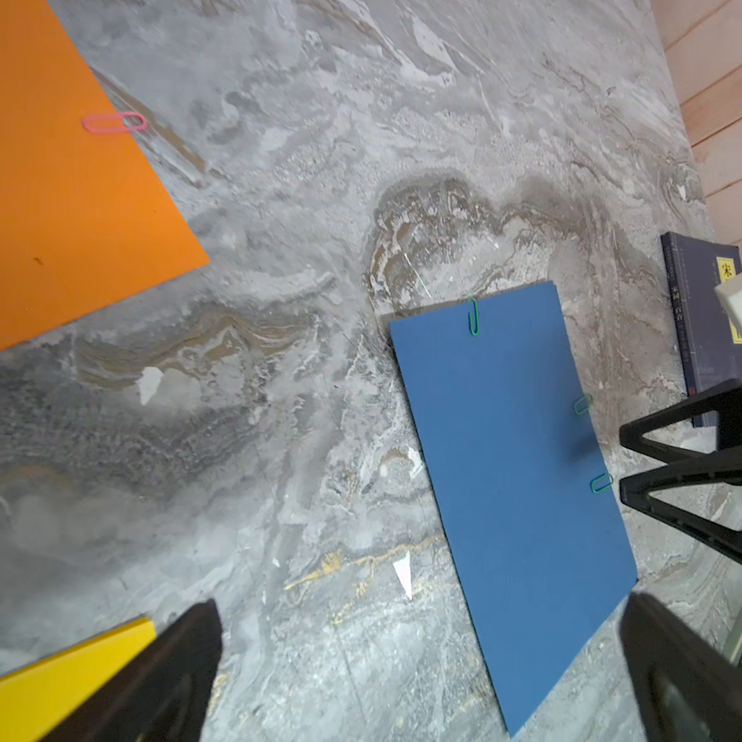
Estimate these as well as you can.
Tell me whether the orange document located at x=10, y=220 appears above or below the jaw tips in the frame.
above
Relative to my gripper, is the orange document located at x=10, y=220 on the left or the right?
left
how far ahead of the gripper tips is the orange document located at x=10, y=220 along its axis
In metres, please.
0.078
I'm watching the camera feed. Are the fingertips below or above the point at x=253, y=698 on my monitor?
above
